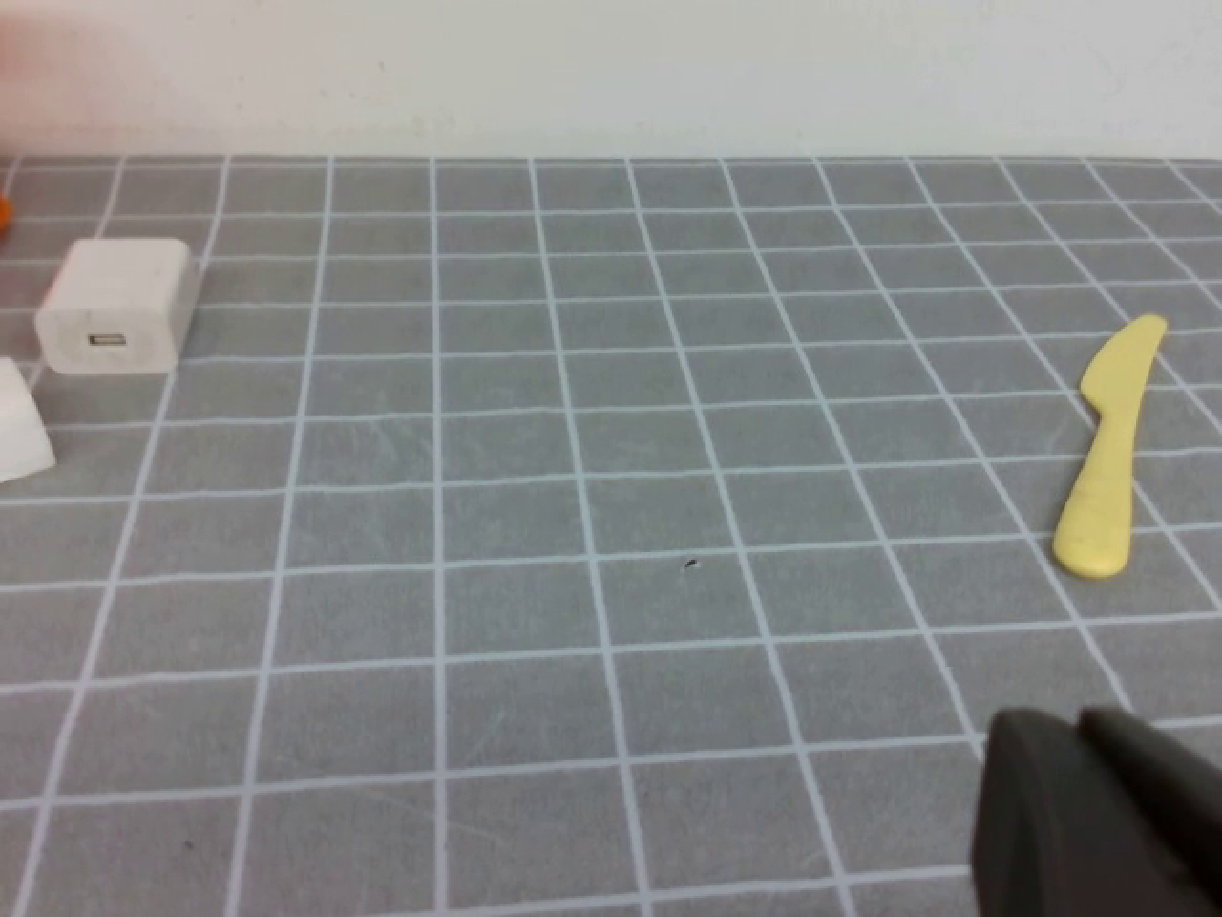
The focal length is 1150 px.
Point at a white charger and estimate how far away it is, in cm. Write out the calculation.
Location: (117, 310)
Endpoints: (42, 306), (193, 306)
Size in the image = 193 - 42 = 151 px
Actual size ~ 5.5 cm
Depth = focal length * actual size / size in the image = 1150 * 5.5 / 151 = 41.9 cm
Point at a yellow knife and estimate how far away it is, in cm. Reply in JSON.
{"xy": [1093, 535], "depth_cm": 40.1}
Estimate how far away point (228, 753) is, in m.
0.314
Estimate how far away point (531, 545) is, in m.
0.383
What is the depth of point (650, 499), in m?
0.404
